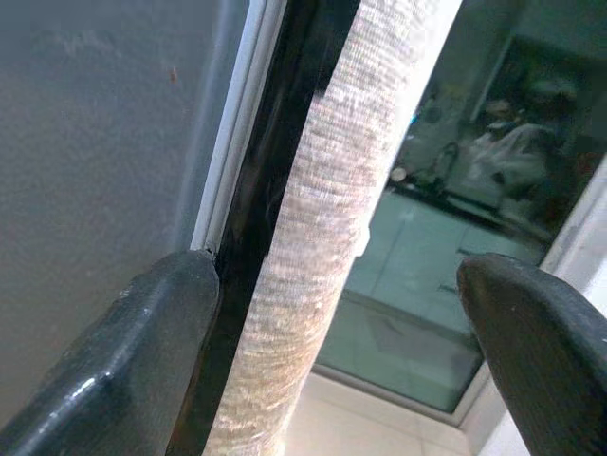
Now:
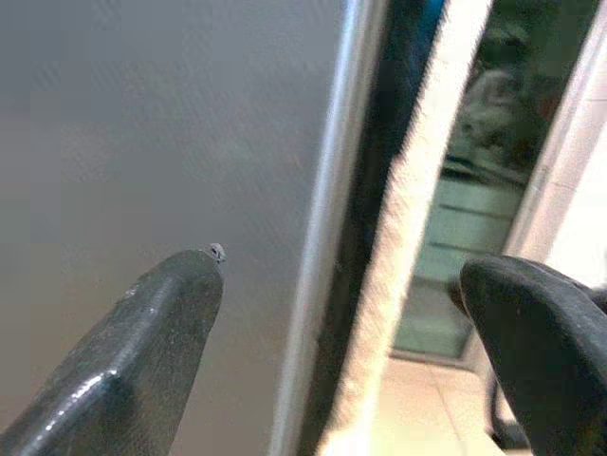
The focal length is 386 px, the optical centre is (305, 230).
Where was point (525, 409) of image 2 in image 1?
on the gripper
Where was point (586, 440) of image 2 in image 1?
on the gripper
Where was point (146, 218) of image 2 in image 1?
out of view
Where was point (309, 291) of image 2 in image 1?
hidden
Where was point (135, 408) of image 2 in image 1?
on the gripper
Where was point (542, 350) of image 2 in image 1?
on the gripper
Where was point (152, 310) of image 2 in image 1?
on the gripper
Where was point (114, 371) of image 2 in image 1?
on the gripper
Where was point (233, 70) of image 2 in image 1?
out of view
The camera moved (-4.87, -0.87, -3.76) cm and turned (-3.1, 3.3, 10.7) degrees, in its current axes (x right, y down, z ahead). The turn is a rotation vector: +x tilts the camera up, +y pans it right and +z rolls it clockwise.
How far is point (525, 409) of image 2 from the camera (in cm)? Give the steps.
In image 1: it moves with the camera, so can't triangulate
Depth by eye ≈ 7.4 cm
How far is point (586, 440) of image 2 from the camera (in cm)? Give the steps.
In image 1: it moves with the camera, so can't triangulate
Depth by eye ≈ 6.0 cm
